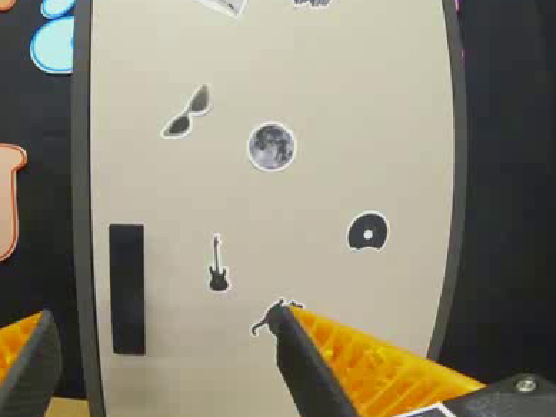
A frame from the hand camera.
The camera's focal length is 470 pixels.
- What depth would a depth sensor at the camera report for the spot at pixel [355, 96], in cm? Digits only.
= 41.6
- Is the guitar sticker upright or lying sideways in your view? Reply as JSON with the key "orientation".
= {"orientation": "upright"}
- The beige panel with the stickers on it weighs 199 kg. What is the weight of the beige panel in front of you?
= 199 kg
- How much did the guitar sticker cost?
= Can't tell from the photo.
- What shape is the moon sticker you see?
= The moon sticker is round.
